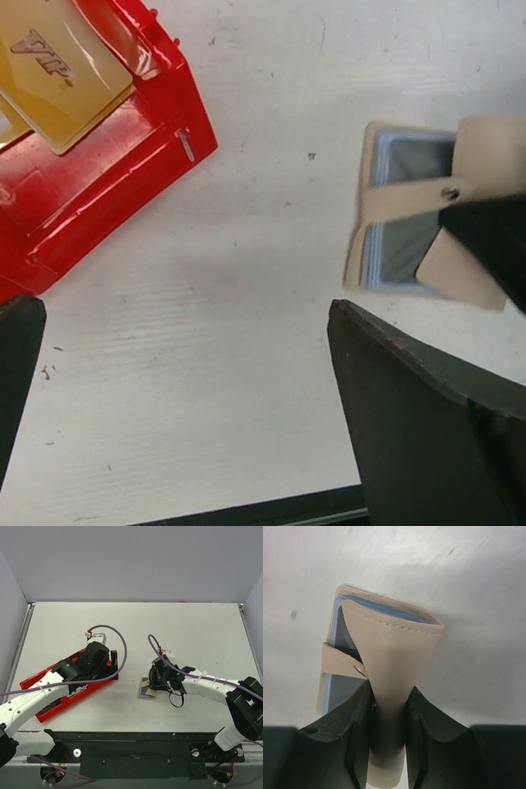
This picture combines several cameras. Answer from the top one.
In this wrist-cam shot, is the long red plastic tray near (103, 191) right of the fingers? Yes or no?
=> No.
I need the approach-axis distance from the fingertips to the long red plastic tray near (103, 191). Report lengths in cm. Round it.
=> About 9 cm.
